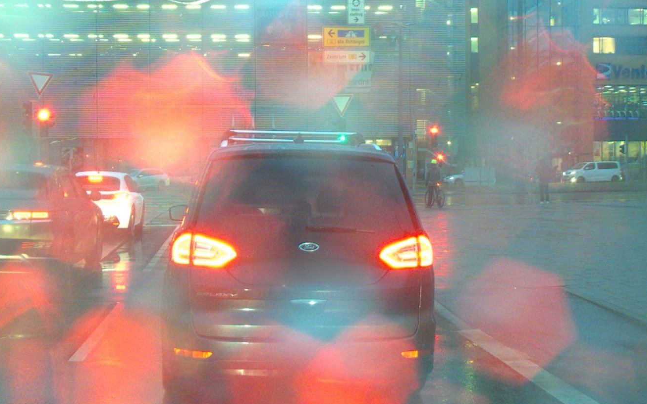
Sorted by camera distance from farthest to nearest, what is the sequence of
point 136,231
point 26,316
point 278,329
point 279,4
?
point 279,4
point 136,231
point 26,316
point 278,329

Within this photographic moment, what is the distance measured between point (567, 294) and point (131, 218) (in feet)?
35.3

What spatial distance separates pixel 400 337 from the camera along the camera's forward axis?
480 cm

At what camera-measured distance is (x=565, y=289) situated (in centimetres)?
1015

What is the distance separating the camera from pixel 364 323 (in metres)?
4.81

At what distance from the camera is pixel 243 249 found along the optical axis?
15.6 feet

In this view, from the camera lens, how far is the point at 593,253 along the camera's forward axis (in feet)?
43.9

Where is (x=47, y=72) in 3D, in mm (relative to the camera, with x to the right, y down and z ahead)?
(-8913, -3988, 25117)

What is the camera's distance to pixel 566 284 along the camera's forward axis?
415 inches

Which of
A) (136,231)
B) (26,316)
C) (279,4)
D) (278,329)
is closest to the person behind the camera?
(278,329)

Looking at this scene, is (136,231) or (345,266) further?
(136,231)

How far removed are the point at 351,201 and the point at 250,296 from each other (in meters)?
0.81

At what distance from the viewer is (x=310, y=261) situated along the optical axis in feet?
15.7

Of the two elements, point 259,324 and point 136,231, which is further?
point 136,231

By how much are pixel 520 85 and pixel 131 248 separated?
106 ft

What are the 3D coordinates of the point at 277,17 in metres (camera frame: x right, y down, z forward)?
(-1.59, -6.01, 26.84)

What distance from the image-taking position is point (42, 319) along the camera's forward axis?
31.5ft

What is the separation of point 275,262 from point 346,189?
0.60m

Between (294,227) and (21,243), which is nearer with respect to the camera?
(294,227)

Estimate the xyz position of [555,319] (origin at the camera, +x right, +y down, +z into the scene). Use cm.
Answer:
(245, 118, 851)

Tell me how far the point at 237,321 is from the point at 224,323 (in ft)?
0.32

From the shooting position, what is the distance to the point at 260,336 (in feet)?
15.3

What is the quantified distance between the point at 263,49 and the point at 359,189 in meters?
22.8
